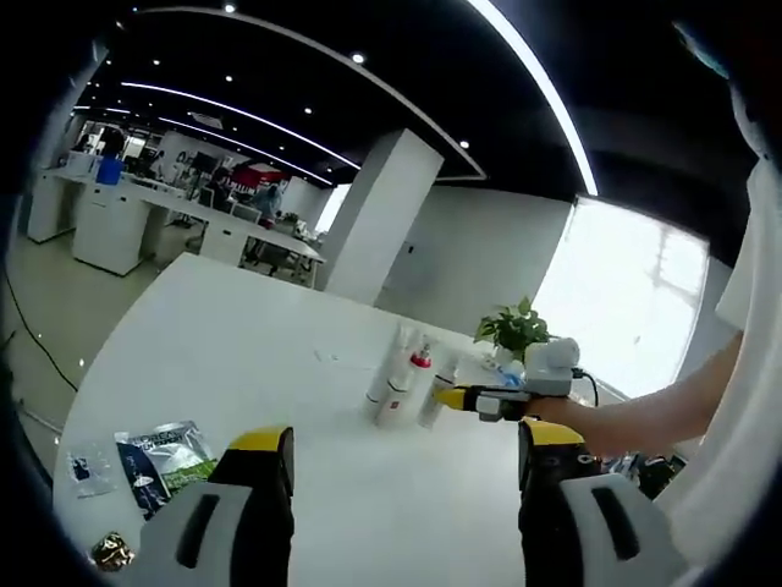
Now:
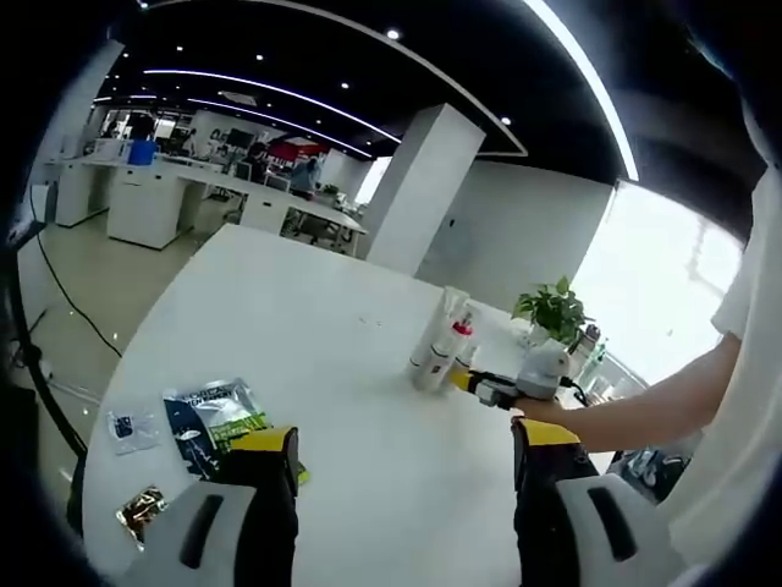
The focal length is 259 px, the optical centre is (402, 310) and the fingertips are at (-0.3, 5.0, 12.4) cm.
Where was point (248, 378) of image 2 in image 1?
[199, 421]
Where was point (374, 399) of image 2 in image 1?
[334, 436]
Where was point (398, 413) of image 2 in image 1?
[358, 453]
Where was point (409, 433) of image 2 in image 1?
[371, 473]
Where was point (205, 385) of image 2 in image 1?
[156, 429]
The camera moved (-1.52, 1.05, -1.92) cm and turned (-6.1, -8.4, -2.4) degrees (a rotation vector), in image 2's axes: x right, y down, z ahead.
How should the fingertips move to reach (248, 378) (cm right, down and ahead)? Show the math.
Same point in image 1: (199, 421)
Lens distortion: too large to triangulate
Depth by eye ≈ 28.6 cm
Right of the camera ≈ -20.1 cm
Down from the camera ≈ 8.9 cm
Offset = (right, down, depth) − fingertips = (-20.1, 8.9, 28.6) − (-0.3, 5.0, 12.4) = (-19.8, 3.9, 16.2) cm
Between the fingers? no
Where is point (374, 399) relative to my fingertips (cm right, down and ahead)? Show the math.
Same point in image 1: (334, 436)
Lens distortion: too large to triangulate
Depth by eye ≈ 37.4 cm
Right of the camera ≈ -4.3 cm
Down from the camera ≈ 13.4 cm
Offset = (right, down, depth) − fingertips = (-4.3, 13.4, 37.4) − (-0.3, 5.0, 12.4) = (-4.0, 8.4, 25.0) cm
Between the fingers? no
